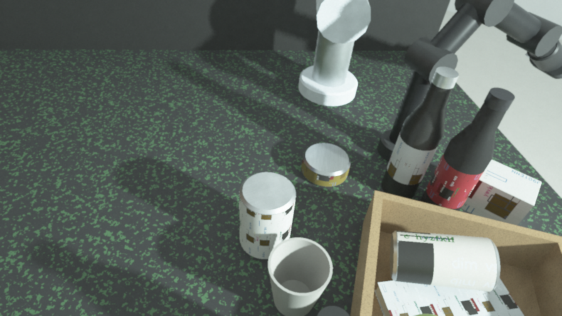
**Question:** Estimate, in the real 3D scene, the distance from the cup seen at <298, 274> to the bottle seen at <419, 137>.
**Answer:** approx. 10 inches

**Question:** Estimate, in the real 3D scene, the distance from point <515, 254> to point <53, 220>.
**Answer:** approx. 27 inches

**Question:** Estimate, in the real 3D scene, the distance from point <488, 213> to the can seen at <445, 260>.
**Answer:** approx. 8 inches

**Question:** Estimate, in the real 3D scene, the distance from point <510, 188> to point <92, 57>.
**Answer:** approx. 37 inches

